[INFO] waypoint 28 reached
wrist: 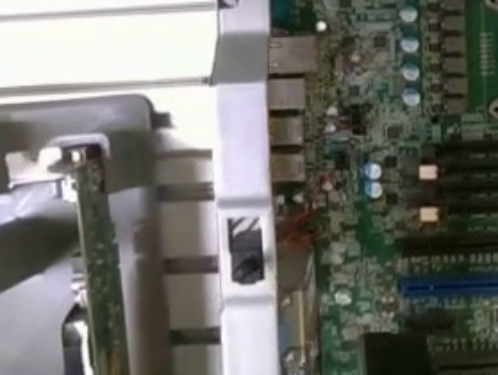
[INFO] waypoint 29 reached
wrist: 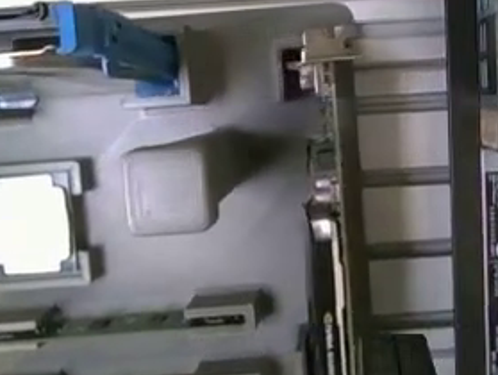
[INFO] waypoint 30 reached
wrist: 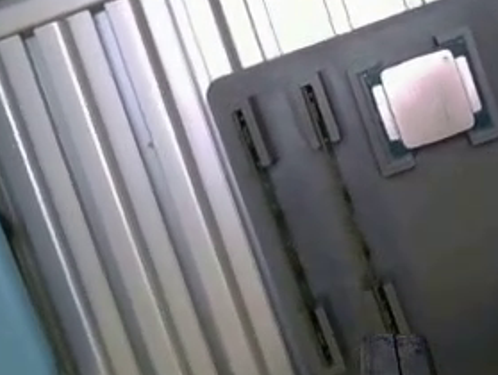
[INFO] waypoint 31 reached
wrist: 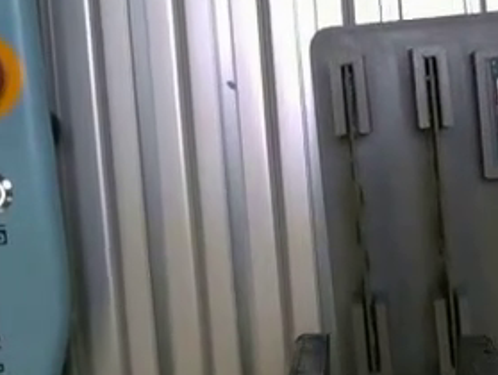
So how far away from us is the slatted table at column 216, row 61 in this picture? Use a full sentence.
The estimated depth of the slatted table at column 216, row 61 from the camera is 0.338 m.
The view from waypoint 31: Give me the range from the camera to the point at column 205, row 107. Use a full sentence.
The distance between the camera and the point at column 205, row 107 comes out to 0.340 m.
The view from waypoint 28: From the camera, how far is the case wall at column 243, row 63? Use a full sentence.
The depth of the case wall at column 243, row 63 is 0.211 m.
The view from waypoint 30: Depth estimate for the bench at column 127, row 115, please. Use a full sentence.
The estimated depth of the bench at column 127, row 115 from the camera is 0.386 m.
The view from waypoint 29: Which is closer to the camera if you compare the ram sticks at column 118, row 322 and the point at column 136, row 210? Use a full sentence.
The ram sticks at column 118, row 322 and the point at column 136, row 210 differ in depth, and the closer of them is the point at column 136, row 210.
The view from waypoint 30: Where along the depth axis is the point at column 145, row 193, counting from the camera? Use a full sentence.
The point at column 145, row 193 appears at a camera distance of 0.389 m.
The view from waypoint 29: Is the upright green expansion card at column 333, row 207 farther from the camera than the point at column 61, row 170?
no
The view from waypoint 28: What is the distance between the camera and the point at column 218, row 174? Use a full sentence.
The distance from the camera to the point at column 218, row 174 is 0.210 m.
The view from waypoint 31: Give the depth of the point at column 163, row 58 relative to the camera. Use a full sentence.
The distance between the camera and the point at column 163, row 58 comes out to 0.340 m.
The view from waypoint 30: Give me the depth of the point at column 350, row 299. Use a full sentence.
The estimated depth of the point at column 350, row 299 from the camera is 0.369 m.
